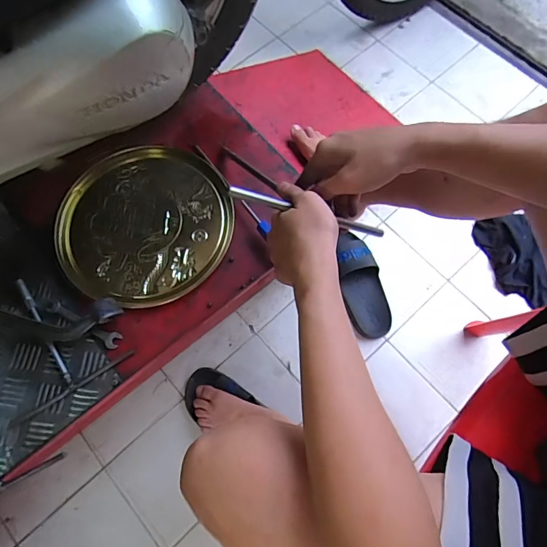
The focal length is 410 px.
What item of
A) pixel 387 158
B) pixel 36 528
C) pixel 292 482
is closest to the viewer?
pixel 292 482

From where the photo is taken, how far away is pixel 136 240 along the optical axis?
619 mm

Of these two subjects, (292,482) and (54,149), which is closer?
(292,482)

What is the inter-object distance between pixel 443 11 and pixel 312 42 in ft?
1.322

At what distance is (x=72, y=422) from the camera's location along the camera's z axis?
543mm

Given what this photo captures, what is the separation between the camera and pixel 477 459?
1.388ft

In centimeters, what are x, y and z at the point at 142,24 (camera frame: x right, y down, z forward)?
(-11.4, -21.7, 36.0)

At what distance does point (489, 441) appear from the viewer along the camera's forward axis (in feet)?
1.492

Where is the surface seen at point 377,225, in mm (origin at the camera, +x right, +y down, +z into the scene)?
(243, -113, 968)

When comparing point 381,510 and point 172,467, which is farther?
point 172,467

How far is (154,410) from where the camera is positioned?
0.849 meters

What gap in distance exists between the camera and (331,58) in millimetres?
1154

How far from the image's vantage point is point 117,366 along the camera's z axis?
0.559 meters

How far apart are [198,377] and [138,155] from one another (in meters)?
0.446

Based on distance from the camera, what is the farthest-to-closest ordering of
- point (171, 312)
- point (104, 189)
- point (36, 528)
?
point (36, 528), point (104, 189), point (171, 312)

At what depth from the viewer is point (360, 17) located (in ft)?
3.676

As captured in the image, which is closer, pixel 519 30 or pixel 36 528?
pixel 36 528

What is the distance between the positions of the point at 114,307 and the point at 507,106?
108.5cm

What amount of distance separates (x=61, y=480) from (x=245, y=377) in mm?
406

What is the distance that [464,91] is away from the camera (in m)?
1.073

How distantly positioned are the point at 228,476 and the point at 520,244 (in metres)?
0.859

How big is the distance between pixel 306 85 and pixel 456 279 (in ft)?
1.911

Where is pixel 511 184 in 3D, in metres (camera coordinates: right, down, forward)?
(0.214, -0.080, 0.372)
